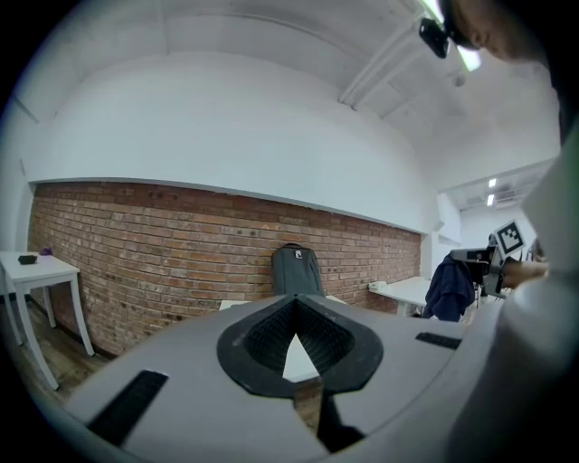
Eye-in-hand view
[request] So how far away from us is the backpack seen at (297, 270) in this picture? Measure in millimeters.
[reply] about 719 millimeters
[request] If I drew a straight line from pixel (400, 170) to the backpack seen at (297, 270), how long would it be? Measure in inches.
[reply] about 70.0 inches
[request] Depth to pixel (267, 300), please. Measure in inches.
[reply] about 3.8 inches
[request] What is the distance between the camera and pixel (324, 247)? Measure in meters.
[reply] about 1.023 meters
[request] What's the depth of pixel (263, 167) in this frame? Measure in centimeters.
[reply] about 76.5 centimeters
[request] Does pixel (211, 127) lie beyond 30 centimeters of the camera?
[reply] yes
